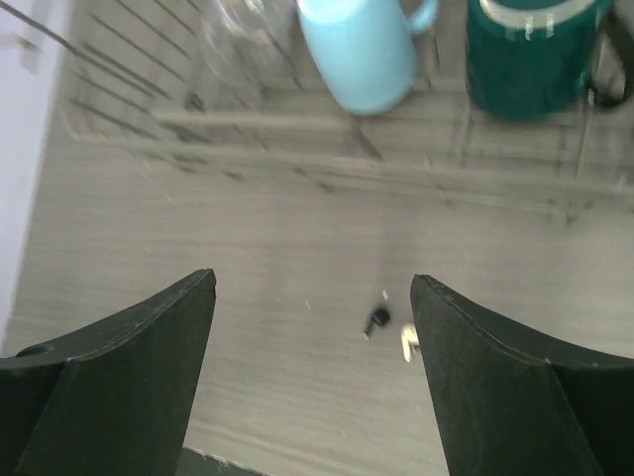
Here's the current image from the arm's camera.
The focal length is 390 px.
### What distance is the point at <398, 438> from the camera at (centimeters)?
~33.7 cm

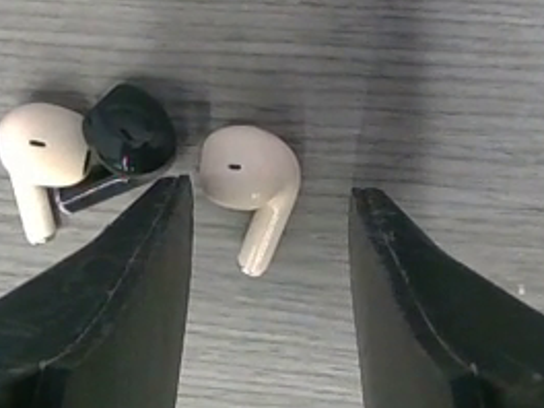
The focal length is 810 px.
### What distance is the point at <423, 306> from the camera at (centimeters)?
~9.1 cm

